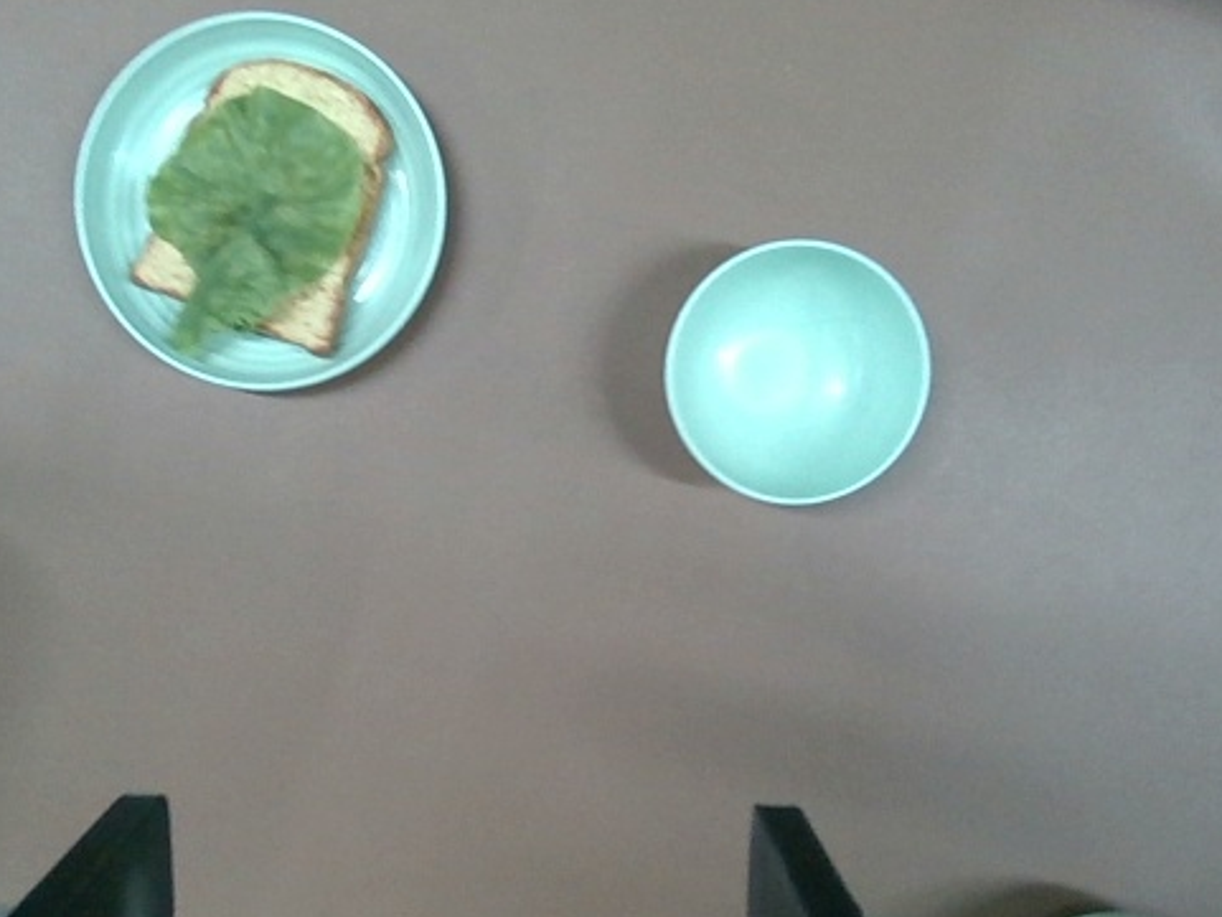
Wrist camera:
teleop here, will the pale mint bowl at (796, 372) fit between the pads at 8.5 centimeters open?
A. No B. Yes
A
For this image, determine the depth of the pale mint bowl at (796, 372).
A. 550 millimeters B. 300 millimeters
A
